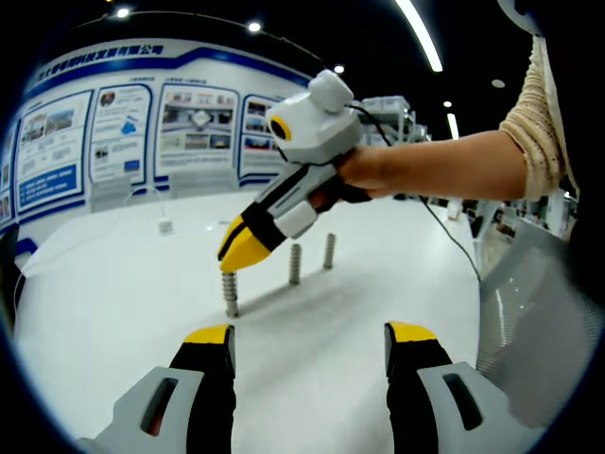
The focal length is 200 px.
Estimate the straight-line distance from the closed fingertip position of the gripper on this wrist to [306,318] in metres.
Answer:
0.101

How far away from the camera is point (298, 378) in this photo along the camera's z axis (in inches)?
5.21

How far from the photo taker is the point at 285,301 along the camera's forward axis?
9.28 inches

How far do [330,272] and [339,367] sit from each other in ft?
0.573

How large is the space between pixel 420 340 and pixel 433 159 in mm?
173

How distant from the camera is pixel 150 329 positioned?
14.7 centimetres

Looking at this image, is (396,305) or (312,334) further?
(396,305)

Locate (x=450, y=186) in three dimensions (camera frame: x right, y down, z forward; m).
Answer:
(0.157, -0.049, 0.173)

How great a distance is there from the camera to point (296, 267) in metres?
0.266

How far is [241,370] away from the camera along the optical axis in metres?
0.134

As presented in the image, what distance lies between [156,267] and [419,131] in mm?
3669

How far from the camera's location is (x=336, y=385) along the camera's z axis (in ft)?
0.416

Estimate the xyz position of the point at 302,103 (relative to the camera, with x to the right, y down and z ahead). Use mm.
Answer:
(-2, -104, 139)

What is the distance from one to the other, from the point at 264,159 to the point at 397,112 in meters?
1.801

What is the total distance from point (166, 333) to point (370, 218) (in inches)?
27.52

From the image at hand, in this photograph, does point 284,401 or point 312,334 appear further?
point 312,334

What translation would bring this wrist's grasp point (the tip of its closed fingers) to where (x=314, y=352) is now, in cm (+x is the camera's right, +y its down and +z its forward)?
(0.4, 5.3, 4.7)

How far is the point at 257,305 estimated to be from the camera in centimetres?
22.4

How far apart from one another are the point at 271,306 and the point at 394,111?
2582 mm

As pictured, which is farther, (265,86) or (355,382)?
(265,86)

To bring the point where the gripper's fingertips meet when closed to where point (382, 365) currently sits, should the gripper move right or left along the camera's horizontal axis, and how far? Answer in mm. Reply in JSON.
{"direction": "right", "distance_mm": 66}

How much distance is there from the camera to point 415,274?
12.31 inches

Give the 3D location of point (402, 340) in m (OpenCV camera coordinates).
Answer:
(0.048, 0.054, 0.080)

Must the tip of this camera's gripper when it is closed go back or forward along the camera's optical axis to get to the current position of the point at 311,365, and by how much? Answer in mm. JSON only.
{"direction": "forward", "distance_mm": 32}

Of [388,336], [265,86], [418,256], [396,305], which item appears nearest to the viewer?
[388,336]

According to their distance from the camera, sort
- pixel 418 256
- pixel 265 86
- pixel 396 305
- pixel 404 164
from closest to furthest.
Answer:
1. pixel 404 164
2. pixel 396 305
3. pixel 418 256
4. pixel 265 86

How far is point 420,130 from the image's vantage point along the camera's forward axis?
8.759ft
